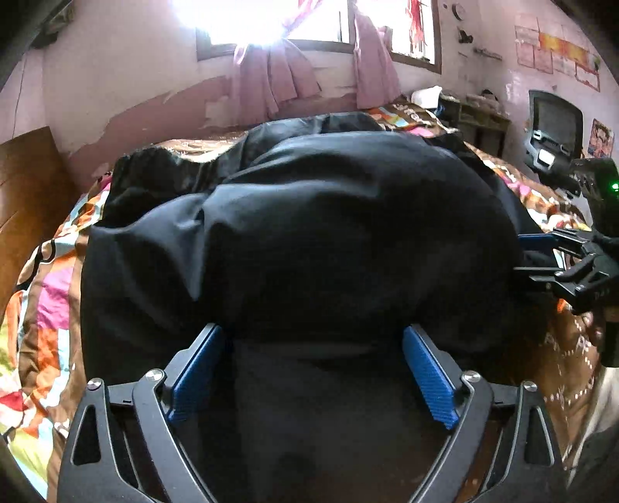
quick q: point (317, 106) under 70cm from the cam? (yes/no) No
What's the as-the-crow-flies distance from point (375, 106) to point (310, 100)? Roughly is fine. 41cm
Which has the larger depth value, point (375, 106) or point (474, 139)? Point (474, 139)
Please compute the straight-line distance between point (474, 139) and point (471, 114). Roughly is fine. 64cm
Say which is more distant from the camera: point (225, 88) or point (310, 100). Point (310, 100)
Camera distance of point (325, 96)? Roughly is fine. 112cm
